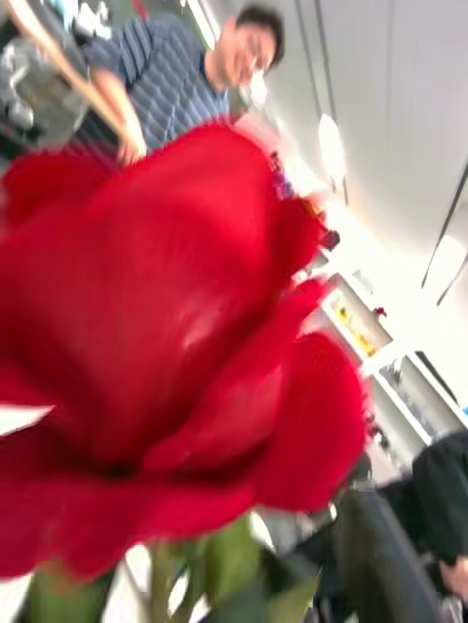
Query: Quick one: depth of point (394, 102)?
Result: 3.22 m
Query: What's the camera's distance to point (429, 323)?
Result: 4.79 m
Query: Tell me how far it is between point (394, 102) and point (384, 96).
Result: 0.12 m
Query: Which one is less deep in the scene, point (384, 96) or point (441, 248)?
Result: point (384, 96)
Query: point (322, 44) vs point (419, 434), which is further away
Result: point (419, 434)
Query: How far does the camera sit from point (406, 122)?
Result: 3.25 m
